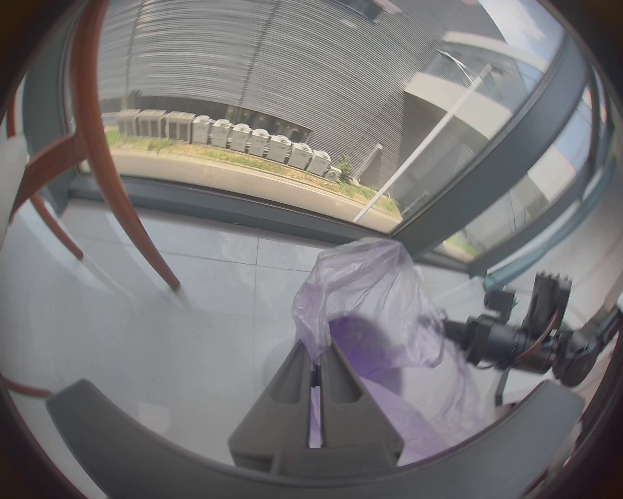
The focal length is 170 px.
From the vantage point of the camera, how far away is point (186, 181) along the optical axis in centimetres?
44.0

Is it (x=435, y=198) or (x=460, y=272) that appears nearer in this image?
(x=435, y=198)

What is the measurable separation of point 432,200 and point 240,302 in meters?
0.814

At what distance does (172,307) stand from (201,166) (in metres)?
0.406

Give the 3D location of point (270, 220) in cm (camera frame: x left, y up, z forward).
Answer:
(13.2, 9.4, 52.7)

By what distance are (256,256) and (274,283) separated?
0.329 feet

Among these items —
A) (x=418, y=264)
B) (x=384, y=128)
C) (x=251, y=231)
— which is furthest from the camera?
(x=418, y=264)

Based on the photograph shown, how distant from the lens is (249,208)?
511 millimetres

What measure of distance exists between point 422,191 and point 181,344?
3.042ft

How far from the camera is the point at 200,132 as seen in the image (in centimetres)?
35.9

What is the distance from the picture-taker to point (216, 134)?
0.379 m

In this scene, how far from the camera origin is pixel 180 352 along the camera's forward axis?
0.282 metres

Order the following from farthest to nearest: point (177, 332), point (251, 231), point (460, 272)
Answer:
point (460, 272) → point (251, 231) → point (177, 332)

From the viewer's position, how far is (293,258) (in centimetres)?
55.6

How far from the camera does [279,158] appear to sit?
458 mm

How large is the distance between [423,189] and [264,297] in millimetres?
708

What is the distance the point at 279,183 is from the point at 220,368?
54.6cm

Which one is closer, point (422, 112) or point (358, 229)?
point (422, 112)

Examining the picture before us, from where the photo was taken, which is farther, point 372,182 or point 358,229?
point 358,229

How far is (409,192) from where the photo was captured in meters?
0.600

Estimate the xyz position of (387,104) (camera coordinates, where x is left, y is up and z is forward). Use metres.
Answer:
(-0.197, 0.377, 0.330)

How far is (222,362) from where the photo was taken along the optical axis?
1.036 ft

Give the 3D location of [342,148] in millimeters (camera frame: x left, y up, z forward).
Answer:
(-92, 296, 448)
